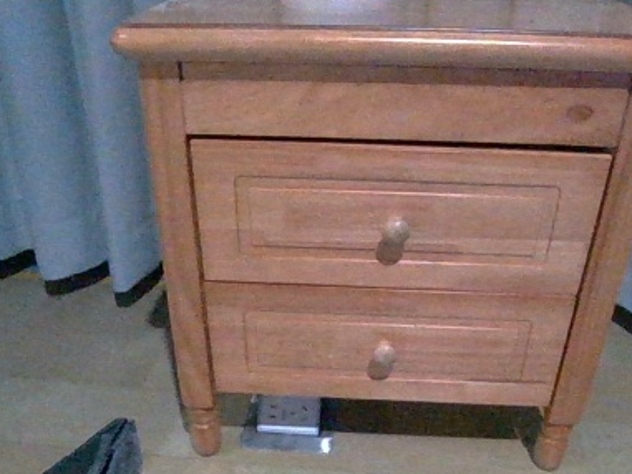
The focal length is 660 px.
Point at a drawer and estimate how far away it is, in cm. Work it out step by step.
Pixel: (292, 212)
Edges: (198, 208), (595, 224)
Apparent size = √((595 − 198)² + (224 − 208)²) = 397 px
Actual size ≈ 34.6 cm
Distance = focal length × actual size / apparent size = 660 × 34.6 / 397 = 57.5 cm
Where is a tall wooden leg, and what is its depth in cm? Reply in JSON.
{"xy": [203, 420], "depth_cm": 73.4}
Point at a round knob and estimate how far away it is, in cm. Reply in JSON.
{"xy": [384, 358], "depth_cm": 64.2}
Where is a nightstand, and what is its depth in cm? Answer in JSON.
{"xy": [402, 179], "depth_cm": 55.6}
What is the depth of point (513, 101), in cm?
51.6
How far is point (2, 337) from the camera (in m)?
1.02
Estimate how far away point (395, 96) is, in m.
0.51
